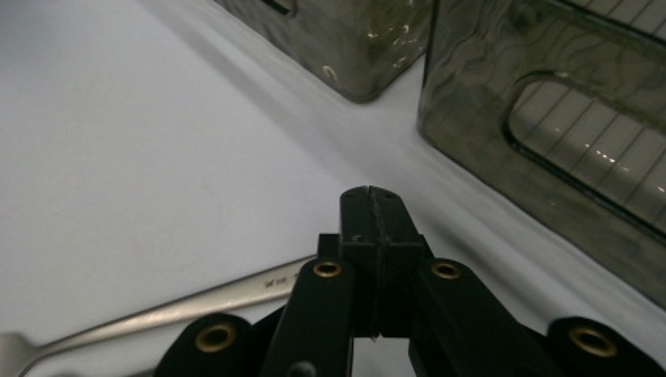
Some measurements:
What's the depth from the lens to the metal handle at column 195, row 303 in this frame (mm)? 129 mm
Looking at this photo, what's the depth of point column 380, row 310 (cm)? 7.5 cm
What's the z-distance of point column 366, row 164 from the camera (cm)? 14.3 cm
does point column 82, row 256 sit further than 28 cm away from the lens no
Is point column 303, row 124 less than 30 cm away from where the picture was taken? yes
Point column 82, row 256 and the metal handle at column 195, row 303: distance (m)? 0.059 m
